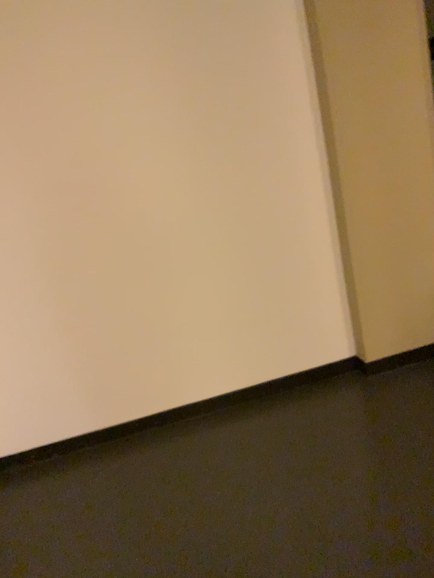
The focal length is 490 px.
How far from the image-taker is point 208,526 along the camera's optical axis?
6.57ft

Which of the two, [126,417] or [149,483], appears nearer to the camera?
[149,483]

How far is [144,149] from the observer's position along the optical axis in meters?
2.52

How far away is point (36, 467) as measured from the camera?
2.67 m

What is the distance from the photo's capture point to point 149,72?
244cm

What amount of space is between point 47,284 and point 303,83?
68.6 inches

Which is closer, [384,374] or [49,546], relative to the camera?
[49,546]

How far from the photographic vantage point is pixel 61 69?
236 centimetres

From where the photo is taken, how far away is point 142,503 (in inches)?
87.7

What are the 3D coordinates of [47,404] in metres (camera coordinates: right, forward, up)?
(-0.94, 2.71, -0.68)

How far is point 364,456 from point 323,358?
0.83 m

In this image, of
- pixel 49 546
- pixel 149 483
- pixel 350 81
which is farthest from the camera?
pixel 350 81

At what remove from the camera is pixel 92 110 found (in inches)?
95.5

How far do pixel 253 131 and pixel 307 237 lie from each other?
67 centimetres

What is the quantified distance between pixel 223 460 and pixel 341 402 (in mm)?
752

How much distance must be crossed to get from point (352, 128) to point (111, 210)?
4.45ft

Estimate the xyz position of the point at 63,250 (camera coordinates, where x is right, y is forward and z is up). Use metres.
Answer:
(-0.80, 2.55, 0.17)

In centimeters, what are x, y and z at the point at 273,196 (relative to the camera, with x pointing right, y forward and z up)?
(32, 272, 48)

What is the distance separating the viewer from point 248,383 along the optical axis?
2939 millimetres

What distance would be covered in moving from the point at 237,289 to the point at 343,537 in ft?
4.55

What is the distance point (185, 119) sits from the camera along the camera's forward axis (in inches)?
99.6

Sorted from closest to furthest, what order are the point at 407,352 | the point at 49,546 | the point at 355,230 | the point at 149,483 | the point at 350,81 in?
the point at 49,546 → the point at 149,483 → the point at 350,81 → the point at 355,230 → the point at 407,352

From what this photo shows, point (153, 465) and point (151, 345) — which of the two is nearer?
point (153, 465)
